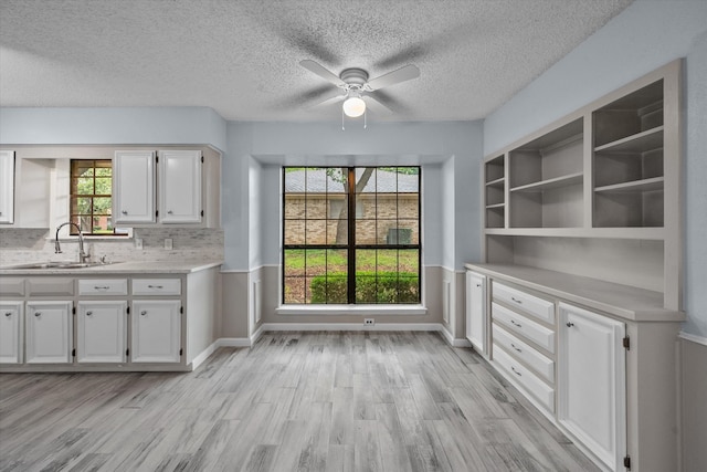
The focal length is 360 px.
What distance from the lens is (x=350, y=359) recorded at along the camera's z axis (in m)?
3.57

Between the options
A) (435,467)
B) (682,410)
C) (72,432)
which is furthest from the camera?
(72,432)

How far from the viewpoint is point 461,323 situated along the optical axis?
3.99 metres

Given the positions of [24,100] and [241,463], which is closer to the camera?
[241,463]

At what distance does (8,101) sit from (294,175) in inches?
114

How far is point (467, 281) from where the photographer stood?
3.90 metres

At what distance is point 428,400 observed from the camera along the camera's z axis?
8.93ft

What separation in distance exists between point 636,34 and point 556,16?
427 mm

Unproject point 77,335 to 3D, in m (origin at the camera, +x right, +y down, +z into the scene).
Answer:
(-2.46, 0.89, 3.20)

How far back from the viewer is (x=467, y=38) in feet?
7.55

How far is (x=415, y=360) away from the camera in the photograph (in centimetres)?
355

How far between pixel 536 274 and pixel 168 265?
11.0 feet

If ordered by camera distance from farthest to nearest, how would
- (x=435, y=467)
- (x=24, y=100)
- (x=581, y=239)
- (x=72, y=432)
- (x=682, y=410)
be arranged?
(x=24, y=100) > (x=581, y=239) > (x=72, y=432) > (x=435, y=467) > (x=682, y=410)

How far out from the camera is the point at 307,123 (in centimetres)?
406

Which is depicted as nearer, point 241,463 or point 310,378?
point 241,463

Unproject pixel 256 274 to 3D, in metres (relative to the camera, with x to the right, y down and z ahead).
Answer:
(-1.17, 0.47, 4.35)

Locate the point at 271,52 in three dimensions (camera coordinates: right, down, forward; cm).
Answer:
(-57, -127, 248)

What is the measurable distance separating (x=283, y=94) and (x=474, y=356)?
10.4 feet

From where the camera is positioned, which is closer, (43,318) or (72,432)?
(72,432)

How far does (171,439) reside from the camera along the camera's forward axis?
2.22 meters

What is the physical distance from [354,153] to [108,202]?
2811mm

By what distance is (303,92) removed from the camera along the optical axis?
3191 millimetres

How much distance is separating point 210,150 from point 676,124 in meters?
3.69
